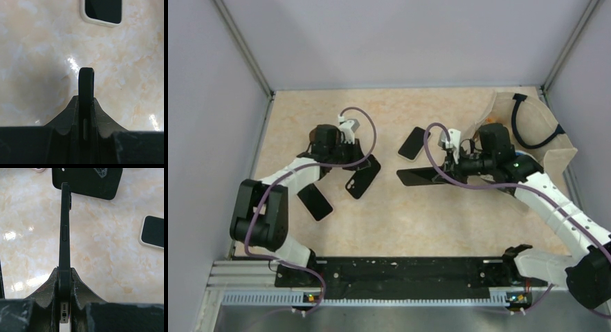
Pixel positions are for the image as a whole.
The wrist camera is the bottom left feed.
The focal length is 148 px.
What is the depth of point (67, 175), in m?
0.339
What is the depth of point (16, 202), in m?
0.403
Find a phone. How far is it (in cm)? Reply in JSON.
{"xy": [65, 229], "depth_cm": 11.8}
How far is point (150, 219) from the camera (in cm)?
34.3
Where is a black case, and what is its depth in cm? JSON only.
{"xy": [89, 183], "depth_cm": 33.8}
